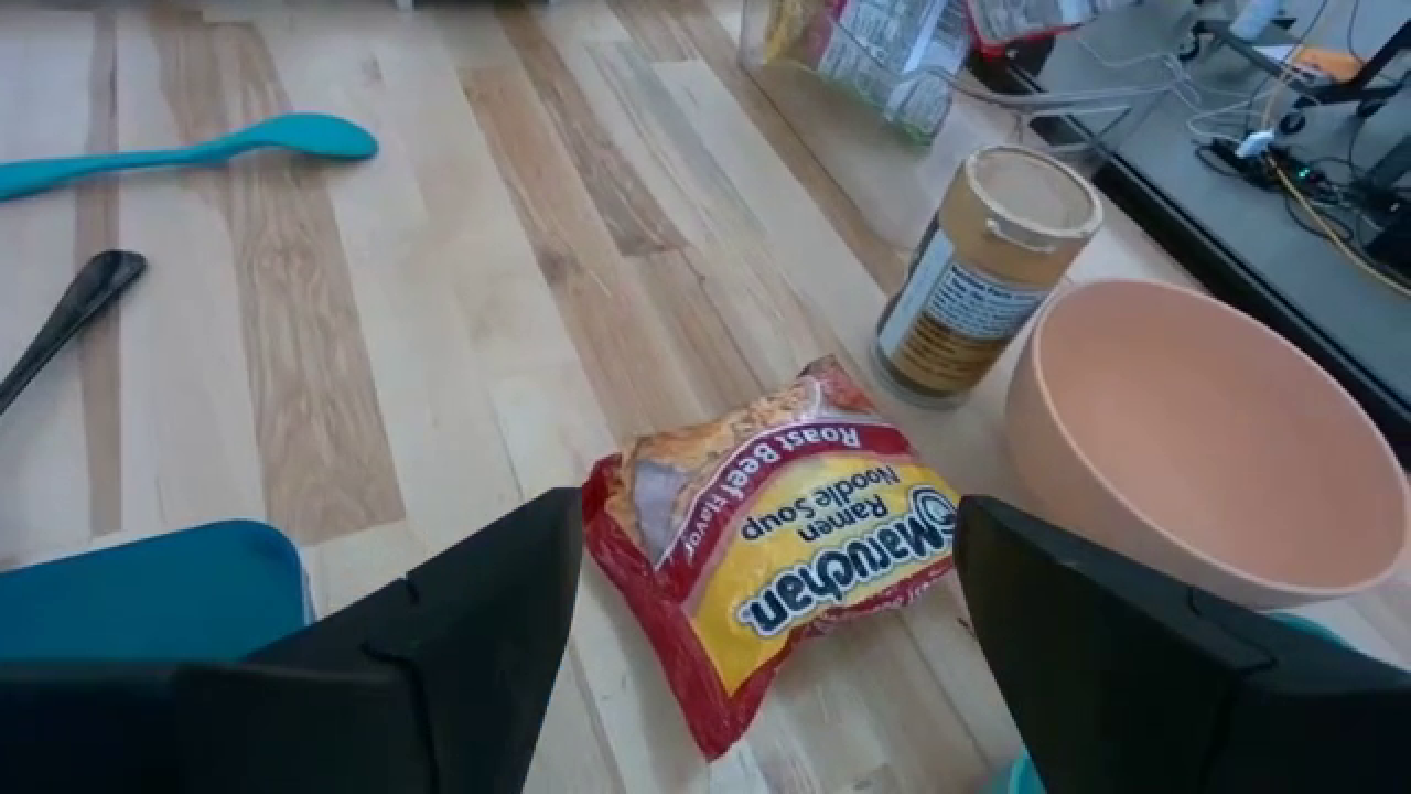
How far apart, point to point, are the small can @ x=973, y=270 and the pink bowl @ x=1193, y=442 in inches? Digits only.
5.9
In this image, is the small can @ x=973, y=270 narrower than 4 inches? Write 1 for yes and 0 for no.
1
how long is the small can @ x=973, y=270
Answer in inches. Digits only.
4.6
